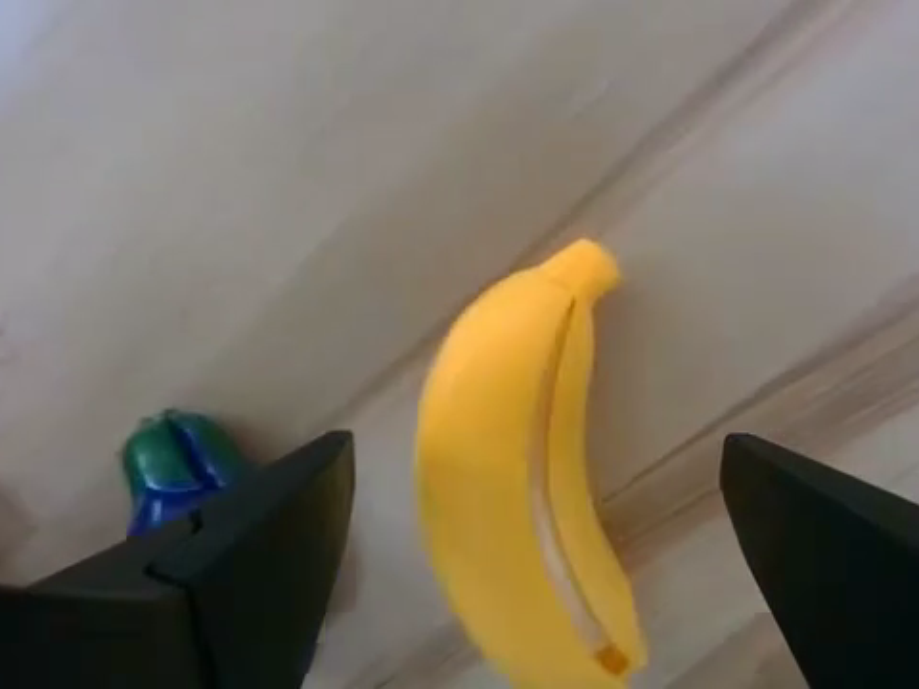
Where do I need to move, side to side and up and down, to be pointing at the green cap (inches)? Number only. Count right and up as positive. [-3.0, -0.5]
Where do I need to move, side to side and up and down, to be pointing at the yellow banana (inches)? Number only. Positive means right and up. [-0.1, -0.2]
Find the depth of the yellow banana. Answer in inches. Number only. 4.2
how far forward along the gripper's axis is the green cap relative to the finger tips
Answer in inches. Number only. 0.8
